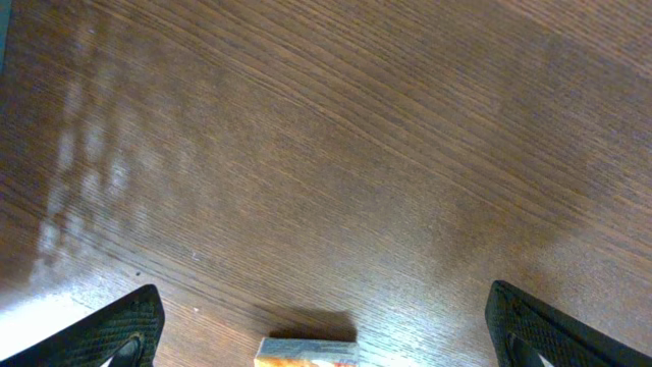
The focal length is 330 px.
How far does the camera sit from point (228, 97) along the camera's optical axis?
0.215 m

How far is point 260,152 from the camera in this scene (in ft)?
0.729

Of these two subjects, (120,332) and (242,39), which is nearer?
(120,332)

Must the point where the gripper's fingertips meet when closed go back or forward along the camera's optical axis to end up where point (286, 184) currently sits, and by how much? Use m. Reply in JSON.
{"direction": "forward", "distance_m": 0.131}

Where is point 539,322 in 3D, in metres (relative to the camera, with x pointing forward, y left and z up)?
(0.073, -0.048, -0.031)

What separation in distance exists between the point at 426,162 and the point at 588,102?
0.337ft

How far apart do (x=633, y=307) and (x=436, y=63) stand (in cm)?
22.1

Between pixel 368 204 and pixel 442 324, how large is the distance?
109 millimetres

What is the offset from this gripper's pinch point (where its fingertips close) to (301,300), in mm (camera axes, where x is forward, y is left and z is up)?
(153, 18, -53)

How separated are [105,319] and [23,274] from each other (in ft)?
0.899

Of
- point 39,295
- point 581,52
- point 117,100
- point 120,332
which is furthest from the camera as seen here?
point 39,295

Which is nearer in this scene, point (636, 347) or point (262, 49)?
point (262, 49)

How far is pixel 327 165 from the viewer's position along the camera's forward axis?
0.221m

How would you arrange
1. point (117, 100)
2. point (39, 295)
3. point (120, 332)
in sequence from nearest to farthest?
point (120, 332) < point (117, 100) < point (39, 295)

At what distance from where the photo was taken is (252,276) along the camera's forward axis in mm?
246

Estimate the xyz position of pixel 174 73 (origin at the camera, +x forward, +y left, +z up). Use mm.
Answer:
(214, 99, 72)

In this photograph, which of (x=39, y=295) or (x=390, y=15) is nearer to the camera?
(x=390, y=15)

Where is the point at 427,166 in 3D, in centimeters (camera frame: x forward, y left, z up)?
(21.7, -6.6, 1.2)

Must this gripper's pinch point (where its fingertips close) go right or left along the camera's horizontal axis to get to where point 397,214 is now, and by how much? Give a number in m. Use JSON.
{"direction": "right", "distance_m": 0.050}

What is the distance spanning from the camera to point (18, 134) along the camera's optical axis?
0.232m

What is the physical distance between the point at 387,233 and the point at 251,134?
4.53 inches

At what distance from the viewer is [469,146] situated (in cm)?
21.1

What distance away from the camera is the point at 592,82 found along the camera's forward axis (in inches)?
7.76

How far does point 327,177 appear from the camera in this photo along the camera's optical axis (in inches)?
8.79

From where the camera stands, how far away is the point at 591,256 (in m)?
0.224

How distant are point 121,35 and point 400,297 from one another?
259mm

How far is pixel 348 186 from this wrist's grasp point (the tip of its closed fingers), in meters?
0.133
